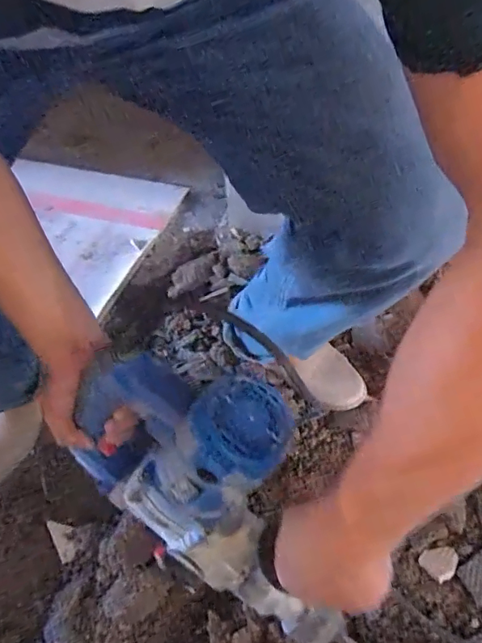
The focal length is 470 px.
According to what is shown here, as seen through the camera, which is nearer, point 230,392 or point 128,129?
point 230,392

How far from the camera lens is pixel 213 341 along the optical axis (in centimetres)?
73.7

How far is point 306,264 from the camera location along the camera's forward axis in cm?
43.5

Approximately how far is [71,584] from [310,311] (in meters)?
0.421

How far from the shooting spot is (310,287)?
0.455m

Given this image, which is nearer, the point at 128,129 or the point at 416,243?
the point at 416,243

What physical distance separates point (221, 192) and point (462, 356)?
3.175 ft

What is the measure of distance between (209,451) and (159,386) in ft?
0.230

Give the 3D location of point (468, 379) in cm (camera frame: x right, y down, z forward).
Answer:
(10.7, 2.8, 21.7)

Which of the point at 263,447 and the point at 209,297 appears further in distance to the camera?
the point at 209,297

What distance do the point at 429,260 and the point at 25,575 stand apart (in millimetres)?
572

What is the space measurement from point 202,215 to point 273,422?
70.3cm

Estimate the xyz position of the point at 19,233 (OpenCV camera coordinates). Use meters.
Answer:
(-0.167, -0.066, 0.369)

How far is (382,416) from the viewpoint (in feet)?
0.840

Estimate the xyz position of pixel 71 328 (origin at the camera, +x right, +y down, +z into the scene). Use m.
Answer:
(-0.143, 0.007, 0.404)

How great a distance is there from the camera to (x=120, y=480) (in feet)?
1.499

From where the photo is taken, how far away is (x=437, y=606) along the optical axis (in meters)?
0.492

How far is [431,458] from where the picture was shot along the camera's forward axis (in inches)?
9.21

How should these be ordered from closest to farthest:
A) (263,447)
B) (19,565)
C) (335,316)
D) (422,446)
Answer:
1. (422,446)
2. (263,447)
3. (335,316)
4. (19,565)

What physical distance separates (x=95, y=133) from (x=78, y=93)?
90 millimetres

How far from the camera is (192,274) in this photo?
2.755 ft

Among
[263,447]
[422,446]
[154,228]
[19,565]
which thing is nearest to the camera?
[422,446]

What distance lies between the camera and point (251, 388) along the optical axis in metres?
0.361
